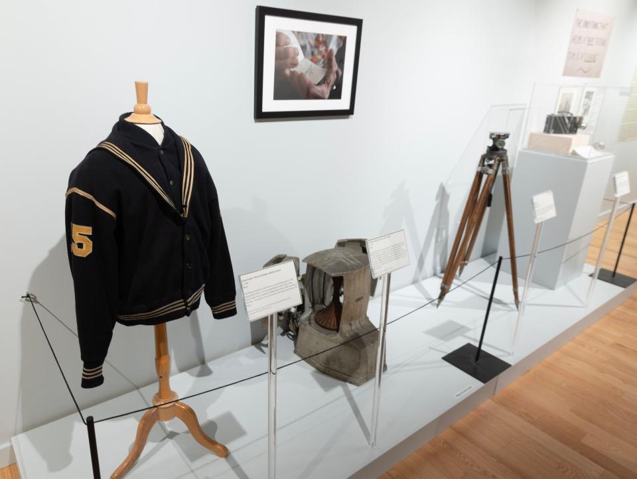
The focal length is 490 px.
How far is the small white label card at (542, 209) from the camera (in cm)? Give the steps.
Opposite edges: (544, 191), (544, 222)
Real size ~ 16.4 cm
Size in the image = 222 - 191 = 31 px
Depth = focal length * real size / size in the image = 490 * 16.4 / 31 = 259.2 cm
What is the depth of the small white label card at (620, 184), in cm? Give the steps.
Opposite edges: (620, 171), (622, 196)
Real size ~ 16.6 cm
Size in the image = sqrt((622 - 620)**2 + (196 - 171)**2) = 25 px
Depth = focal length * real size / size in the image = 490 * 16.6 / 25 = 325.4 cm
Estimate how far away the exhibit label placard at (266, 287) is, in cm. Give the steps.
Opposite edges: (243, 299), (298, 282)
Real size ~ 16.9 cm
Size in the image = sqrt((298 - 243)**2 + (299 - 282)**2) = 58 px
Depth = focal length * real size / size in the image = 490 * 16.9 / 58 = 142.8 cm
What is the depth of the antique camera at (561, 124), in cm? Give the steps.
Opposite edges: (544, 125), (583, 126)
Real size ~ 27.8 cm
Size in the image = sqrt((583 - 544)**2 + (126 - 125)**2) = 39 px
Depth = focal length * real size / size in the image = 490 * 27.8 / 39 = 349.3 cm
